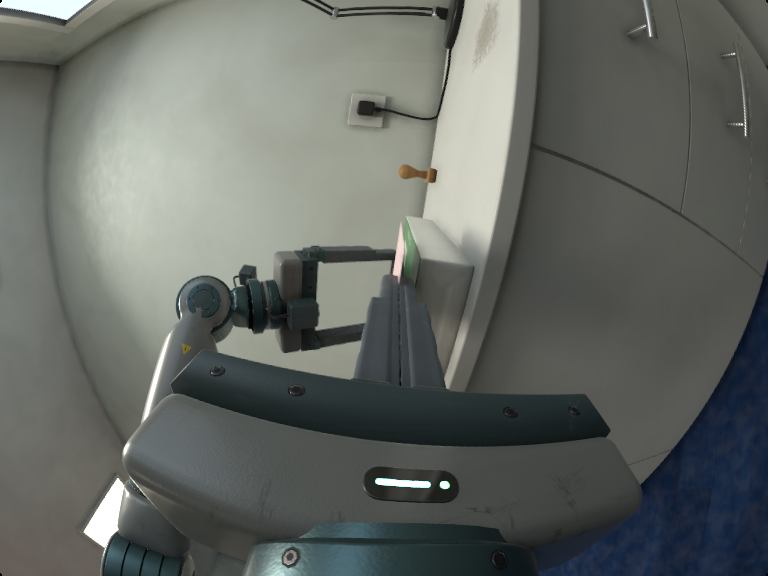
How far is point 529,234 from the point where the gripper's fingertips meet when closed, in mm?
133

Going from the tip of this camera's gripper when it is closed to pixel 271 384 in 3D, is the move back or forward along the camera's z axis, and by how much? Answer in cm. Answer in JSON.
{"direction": "back", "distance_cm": 13.9}

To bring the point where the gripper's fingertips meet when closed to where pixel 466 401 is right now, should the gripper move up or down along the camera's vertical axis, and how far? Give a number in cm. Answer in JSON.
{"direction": "down", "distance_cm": 2.9}

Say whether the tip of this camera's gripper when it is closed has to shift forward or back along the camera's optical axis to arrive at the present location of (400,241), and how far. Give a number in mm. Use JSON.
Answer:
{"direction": "forward", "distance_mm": 34}

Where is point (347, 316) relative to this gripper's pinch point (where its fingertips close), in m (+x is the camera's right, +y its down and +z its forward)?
(-0.112, 0.078, 0.597)

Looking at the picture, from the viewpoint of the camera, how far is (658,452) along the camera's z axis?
0.392 meters

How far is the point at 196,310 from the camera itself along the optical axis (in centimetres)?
26.6

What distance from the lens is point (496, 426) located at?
0.065 metres

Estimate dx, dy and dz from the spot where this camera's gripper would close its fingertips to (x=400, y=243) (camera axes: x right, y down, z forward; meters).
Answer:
(0.005, -0.039, 0.029)

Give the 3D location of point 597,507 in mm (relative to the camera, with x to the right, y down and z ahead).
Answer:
(47, 49, 38)

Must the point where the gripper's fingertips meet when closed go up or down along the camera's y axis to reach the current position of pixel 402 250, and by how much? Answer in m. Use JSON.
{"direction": "up", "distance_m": 0.028}

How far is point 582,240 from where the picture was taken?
0.230 m

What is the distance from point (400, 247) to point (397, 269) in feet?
0.058

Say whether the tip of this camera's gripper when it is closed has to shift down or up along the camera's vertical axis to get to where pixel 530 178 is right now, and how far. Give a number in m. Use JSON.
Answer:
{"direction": "up", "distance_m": 0.096}

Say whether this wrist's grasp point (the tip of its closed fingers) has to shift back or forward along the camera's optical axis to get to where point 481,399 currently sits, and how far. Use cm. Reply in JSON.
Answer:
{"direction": "back", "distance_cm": 13.3}

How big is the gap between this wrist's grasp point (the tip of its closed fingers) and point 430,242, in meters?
0.131

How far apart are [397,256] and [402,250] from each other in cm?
6.7

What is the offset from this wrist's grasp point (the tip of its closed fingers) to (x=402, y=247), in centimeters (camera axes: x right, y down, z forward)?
(0.4, -3.0, -0.9)

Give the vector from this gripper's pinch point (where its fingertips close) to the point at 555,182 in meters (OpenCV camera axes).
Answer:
(0.144, -0.096, 0.005)

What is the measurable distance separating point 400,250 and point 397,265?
0.019 m
